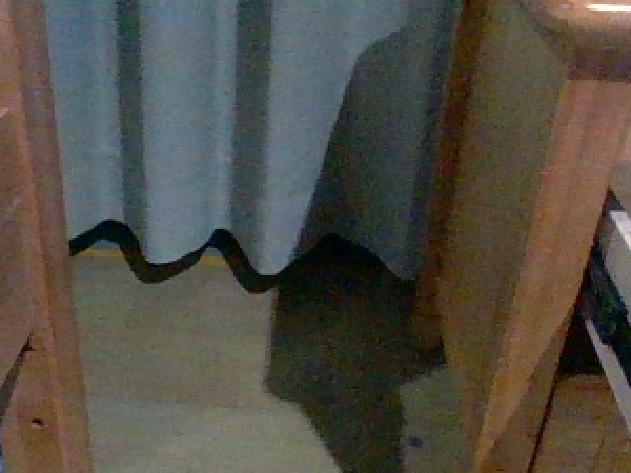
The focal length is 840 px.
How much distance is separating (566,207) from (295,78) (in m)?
0.496

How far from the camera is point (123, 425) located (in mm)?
814

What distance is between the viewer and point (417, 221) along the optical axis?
0.993 metres

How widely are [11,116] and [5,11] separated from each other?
0.064 meters

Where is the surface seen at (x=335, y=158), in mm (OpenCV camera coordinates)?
(23, -92, 1013)

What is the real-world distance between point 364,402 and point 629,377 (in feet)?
1.620

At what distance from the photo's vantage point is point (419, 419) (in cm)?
85.6

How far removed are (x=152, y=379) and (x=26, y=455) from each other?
26.4cm

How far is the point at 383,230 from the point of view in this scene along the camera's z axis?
1030 millimetres

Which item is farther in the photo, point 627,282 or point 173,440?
point 173,440

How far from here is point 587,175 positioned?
44.8 centimetres

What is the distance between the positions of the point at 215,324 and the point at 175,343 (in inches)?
2.42

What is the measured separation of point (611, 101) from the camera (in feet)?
1.400

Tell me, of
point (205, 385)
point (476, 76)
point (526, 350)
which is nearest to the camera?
point (526, 350)

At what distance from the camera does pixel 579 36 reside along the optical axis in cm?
40.1

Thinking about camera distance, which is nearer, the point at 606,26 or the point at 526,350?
the point at 606,26

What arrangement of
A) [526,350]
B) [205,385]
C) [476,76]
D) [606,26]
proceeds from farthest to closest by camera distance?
1. [205,385]
2. [476,76]
3. [526,350]
4. [606,26]

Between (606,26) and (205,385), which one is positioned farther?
(205,385)

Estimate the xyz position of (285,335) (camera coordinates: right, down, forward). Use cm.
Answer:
(-3.6, 11.6, 98.0)

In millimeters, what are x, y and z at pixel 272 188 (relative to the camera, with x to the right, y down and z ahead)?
(-51, -55, 975)

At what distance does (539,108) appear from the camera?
18.33 inches

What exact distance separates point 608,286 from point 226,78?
59.8 cm

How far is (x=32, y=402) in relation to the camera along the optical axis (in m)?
0.596
